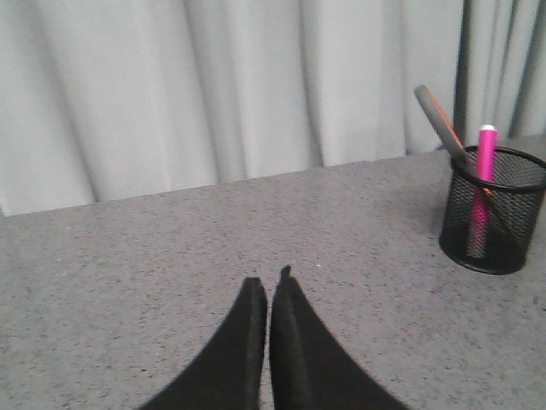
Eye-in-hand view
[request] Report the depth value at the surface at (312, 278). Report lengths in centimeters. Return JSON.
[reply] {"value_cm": 43.5}
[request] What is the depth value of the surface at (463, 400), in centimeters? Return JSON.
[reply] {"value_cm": 32.2}
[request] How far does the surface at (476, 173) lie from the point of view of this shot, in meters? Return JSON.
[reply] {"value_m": 0.429}
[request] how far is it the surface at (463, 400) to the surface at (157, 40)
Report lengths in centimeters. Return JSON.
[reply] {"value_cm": 43.1}
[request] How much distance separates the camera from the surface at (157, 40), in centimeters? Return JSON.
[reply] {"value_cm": 46.6}
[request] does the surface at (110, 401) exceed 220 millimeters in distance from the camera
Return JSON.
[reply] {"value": true}
